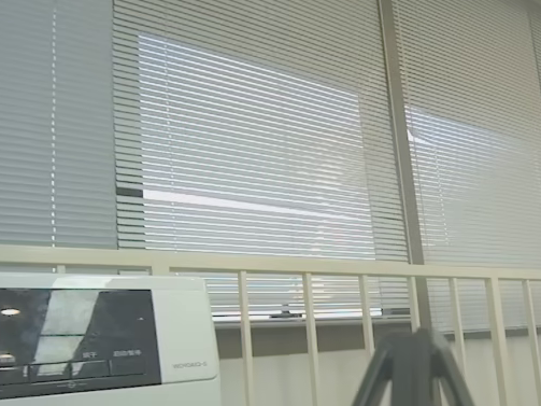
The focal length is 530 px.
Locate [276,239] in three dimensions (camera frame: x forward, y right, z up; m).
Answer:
(1.537, 0.018, -0.103)

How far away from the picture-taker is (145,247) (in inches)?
55.62

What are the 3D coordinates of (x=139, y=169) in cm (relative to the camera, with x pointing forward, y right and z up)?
(146.8, -31.0, 7.7)

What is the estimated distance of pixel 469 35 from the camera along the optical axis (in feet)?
6.77

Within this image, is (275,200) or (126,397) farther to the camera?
(275,200)

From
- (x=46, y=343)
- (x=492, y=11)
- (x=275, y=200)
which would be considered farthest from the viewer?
(x=492, y=11)

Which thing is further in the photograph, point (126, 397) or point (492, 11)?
point (492, 11)

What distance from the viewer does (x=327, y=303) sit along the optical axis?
1442 millimetres

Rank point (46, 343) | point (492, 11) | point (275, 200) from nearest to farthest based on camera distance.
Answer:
point (46, 343)
point (275, 200)
point (492, 11)

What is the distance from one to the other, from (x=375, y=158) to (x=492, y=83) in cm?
70.7

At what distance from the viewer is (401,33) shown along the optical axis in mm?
1905

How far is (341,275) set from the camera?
136.7cm

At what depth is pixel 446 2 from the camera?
205.2cm

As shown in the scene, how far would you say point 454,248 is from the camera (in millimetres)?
1742

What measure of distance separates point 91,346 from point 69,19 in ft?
4.03

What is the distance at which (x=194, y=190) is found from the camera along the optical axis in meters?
1.49

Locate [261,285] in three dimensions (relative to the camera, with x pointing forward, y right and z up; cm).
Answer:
(139.6, -2.2, -20.9)

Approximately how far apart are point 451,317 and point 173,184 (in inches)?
33.68

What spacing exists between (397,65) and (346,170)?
18.13 inches

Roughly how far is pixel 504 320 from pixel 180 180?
105.4cm

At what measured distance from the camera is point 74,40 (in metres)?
1.50

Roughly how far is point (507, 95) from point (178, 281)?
1933 millimetres
